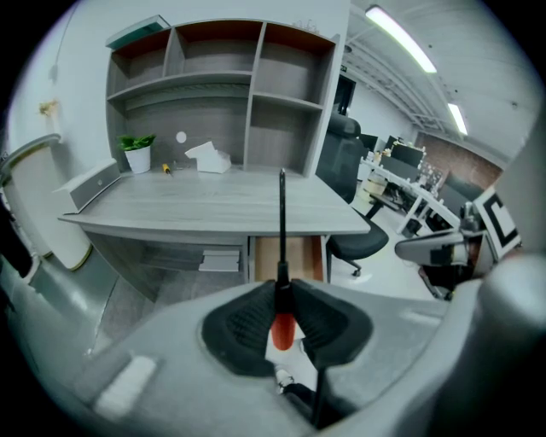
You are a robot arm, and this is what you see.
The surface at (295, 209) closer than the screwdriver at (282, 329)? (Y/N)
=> N
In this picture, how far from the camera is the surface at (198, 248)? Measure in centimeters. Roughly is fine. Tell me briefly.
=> From the viewpoint of this photo, the surface at (198, 248) is 66 cm away.
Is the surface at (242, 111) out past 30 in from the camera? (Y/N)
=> N
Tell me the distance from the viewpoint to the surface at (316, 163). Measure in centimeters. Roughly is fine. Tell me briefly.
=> The distance from the camera to the surface at (316, 163) is 52 cm.
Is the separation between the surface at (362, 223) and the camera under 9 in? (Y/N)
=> N
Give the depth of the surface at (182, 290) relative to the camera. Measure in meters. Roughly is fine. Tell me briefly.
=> Along the camera's viewing axis, the surface at (182, 290) is 0.69 m out.
